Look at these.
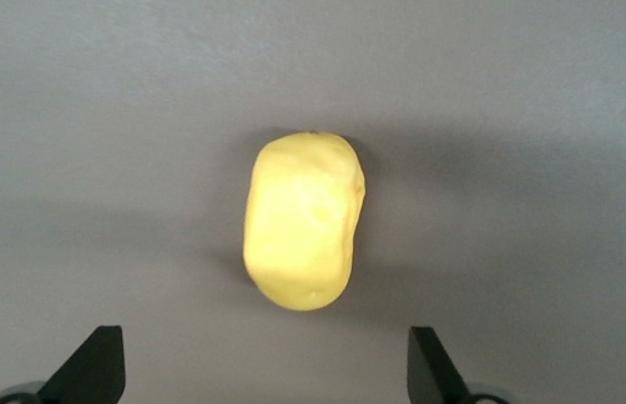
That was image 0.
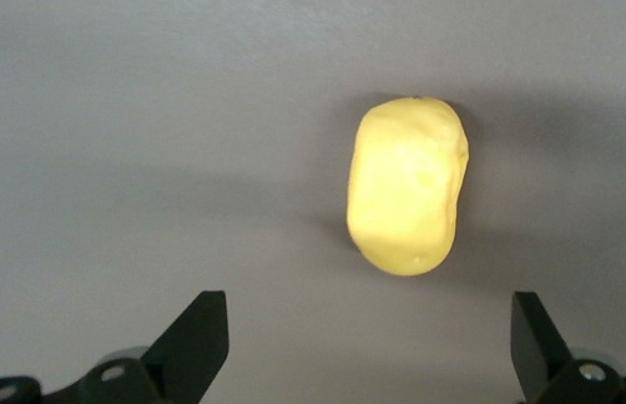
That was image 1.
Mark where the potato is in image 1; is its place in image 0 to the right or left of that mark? Left.
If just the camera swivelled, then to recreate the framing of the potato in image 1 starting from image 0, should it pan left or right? Left.
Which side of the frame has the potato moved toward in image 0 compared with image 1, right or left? Left.
